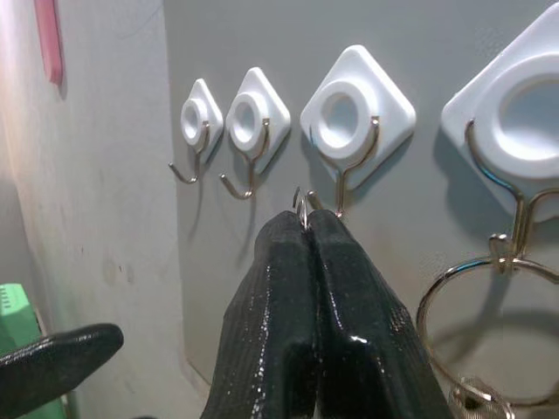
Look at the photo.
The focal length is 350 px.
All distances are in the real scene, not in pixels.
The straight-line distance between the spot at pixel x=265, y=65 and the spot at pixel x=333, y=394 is 6 inches.
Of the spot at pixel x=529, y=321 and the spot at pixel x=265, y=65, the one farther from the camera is the spot at pixel x=265, y=65.
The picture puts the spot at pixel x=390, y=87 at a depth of 5 inches.
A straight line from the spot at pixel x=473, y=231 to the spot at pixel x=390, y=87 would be 2 inches long.
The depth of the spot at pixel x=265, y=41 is 6 inches.
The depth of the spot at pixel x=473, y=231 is 4 inches.
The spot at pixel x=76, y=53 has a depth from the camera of 17 inches.
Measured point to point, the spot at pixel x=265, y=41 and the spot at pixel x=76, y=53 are 15 inches apart.
